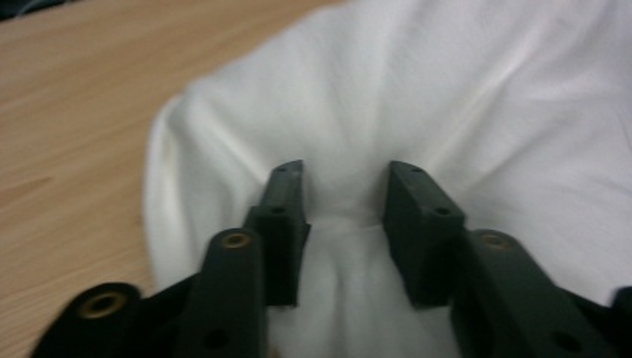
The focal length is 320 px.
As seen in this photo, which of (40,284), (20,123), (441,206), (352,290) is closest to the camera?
(441,206)

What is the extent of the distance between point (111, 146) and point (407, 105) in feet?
0.561

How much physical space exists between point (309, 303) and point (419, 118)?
7.5 centimetres

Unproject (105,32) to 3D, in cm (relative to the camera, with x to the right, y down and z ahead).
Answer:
(-17.2, -12.0, 26.1)

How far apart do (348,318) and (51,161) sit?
0.632ft

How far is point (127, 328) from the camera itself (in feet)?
0.168

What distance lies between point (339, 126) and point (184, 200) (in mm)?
64

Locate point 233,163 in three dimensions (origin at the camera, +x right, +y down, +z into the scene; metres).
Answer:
(-0.028, -0.005, 0.111)

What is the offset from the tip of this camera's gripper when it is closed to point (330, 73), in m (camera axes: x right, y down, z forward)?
(-0.005, -0.045, 0.000)

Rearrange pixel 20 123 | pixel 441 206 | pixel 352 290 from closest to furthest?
1. pixel 441 206
2. pixel 352 290
3. pixel 20 123

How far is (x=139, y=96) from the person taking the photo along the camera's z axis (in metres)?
0.214

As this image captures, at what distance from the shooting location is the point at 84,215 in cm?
16.5

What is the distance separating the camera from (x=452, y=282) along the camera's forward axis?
76mm

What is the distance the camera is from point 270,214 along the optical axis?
75mm

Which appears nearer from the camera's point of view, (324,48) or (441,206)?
(441,206)

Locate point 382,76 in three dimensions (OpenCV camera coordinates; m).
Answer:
(0.023, -0.036, 0.114)

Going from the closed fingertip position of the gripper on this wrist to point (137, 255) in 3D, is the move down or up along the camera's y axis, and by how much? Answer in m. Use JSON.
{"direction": "down", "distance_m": 0.029}

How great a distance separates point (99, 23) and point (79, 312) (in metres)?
0.299

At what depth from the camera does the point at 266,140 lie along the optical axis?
0.112 meters

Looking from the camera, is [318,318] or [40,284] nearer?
[318,318]

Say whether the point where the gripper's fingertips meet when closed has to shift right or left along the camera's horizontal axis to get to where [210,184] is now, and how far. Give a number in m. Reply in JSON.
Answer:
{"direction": "left", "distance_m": 0.047}

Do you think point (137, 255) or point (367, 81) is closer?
point (367, 81)

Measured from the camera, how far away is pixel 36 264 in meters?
0.152

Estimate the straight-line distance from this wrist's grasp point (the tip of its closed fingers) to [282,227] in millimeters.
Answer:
42

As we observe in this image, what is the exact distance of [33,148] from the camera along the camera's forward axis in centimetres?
19.2

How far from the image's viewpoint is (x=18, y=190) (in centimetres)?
17.6
